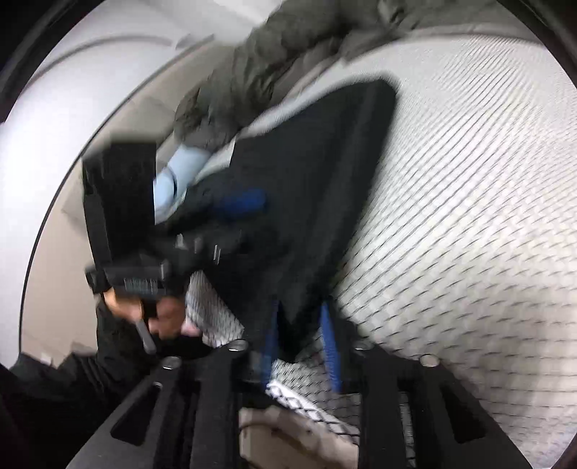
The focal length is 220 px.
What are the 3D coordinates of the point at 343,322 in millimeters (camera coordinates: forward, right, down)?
(92, 22, 33)

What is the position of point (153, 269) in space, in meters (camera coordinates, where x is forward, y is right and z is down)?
(0.108, -0.080, 0.012)

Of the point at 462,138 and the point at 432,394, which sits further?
the point at 462,138

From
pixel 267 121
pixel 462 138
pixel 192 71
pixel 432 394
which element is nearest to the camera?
pixel 432 394

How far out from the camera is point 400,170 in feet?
0.527

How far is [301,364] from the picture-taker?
0.474 ft

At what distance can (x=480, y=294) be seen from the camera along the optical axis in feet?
0.278

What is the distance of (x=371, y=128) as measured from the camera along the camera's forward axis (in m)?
0.174

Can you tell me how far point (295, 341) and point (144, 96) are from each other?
1.657 meters

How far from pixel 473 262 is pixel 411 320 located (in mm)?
49

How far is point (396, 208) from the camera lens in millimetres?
148

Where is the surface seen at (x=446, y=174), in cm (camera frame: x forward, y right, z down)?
(12.8, 11.2, -5.4)

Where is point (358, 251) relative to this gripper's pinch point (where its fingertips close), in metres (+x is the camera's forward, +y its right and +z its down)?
(0.025, 0.045, -0.034)

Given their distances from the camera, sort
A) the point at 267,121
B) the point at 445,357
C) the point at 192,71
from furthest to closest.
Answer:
the point at 192,71
the point at 267,121
the point at 445,357

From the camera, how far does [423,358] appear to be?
0.204ft

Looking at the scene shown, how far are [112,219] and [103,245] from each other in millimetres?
21

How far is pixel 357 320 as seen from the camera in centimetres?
13.1

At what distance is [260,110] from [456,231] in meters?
0.777

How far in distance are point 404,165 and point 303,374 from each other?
0.182 meters

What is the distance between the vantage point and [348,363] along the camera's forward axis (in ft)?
0.225

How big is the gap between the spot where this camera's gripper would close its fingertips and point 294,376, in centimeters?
6.0

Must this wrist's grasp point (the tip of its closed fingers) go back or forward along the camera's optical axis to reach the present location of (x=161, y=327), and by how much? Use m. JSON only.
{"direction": "forward", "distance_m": 0.031}

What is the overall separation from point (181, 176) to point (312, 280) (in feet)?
2.992

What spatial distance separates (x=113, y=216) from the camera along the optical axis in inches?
4.70

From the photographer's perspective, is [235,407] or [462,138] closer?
[235,407]

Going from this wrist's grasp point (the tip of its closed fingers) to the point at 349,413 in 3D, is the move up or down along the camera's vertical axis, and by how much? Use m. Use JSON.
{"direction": "down", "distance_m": 0.065}

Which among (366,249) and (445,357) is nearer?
(445,357)
